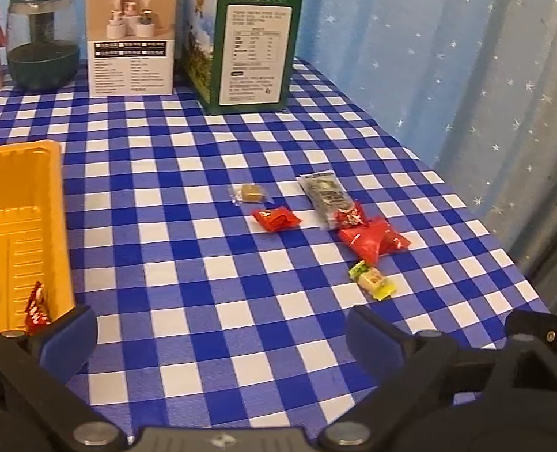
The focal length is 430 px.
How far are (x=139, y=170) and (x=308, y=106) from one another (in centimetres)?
32.2

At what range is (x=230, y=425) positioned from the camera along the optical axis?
0.286m

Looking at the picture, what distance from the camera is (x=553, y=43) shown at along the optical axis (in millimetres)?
864

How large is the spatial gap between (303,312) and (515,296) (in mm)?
254

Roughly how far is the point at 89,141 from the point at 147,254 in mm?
213

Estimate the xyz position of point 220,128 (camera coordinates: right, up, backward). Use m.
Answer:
(-0.079, 0.136, -0.581)

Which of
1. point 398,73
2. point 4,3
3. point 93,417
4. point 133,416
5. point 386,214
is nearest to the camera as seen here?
point 93,417

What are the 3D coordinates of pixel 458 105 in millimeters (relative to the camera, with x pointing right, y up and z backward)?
(499, 319, -1069)

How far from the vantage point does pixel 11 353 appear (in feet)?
0.249

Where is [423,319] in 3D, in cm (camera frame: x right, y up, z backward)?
(14.1, -9.0, -39.1)

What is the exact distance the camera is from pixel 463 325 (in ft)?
1.286

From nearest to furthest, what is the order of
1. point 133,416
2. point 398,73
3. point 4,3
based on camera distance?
point 133,416, point 4,3, point 398,73

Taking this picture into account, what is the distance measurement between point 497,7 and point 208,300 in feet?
3.252

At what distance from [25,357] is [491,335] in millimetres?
420

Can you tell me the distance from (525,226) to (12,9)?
1.478 metres

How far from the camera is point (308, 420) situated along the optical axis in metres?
0.299

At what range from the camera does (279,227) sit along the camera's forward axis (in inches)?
17.46

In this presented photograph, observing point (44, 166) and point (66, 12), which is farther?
point (66, 12)

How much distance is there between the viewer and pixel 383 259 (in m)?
0.445

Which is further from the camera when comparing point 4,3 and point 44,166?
point 4,3

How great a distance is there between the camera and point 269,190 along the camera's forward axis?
50.0 centimetres

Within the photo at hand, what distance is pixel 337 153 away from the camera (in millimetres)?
581

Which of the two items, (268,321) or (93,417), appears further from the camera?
(268,321)
